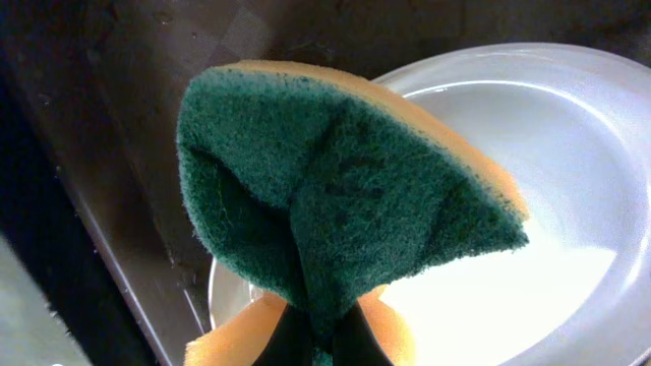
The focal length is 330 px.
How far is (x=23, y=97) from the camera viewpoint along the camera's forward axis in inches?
3.56

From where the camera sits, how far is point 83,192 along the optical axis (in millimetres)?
106

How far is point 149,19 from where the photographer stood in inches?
3.81

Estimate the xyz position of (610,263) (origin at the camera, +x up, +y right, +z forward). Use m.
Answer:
(-0.036, 0.129, 0.148)

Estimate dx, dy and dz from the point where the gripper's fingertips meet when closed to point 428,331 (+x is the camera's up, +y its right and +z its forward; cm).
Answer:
(-3.6, 4.9, 6.0)

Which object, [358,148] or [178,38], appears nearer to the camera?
[358,148]

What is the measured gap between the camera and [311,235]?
2.92 inches

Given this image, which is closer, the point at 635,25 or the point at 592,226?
the point at 635,25

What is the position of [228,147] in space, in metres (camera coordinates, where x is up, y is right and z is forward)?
(0.008, -0.022, 0.073)

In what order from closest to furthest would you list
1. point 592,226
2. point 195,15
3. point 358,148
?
point 358,148 → point 195,15 → point 592,226

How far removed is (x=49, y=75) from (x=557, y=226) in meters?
0.188

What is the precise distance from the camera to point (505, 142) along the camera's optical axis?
0.386 ft

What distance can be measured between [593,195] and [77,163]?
0.188 m

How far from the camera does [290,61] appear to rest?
0.343 feet

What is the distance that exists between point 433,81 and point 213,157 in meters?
0.071

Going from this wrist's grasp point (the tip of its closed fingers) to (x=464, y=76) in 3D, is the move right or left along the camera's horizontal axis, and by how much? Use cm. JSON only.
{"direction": "right", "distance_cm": 4.5}

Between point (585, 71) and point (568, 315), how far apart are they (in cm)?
12.0

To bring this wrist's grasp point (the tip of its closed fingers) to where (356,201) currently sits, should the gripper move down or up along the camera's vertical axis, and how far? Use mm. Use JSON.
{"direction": "up", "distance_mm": 30}

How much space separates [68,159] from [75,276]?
1.43 inches

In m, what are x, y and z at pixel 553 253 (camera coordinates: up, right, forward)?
(-0.031, 0.100, 0.143)

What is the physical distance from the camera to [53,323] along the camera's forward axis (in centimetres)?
13.8

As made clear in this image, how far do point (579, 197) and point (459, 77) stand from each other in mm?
76

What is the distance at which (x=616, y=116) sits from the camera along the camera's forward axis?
11.6 cm

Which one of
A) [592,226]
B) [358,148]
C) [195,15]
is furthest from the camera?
[592,226]

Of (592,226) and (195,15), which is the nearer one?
(195,15)

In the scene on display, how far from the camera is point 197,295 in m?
0.139

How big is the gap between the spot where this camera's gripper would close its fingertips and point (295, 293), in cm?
1.9
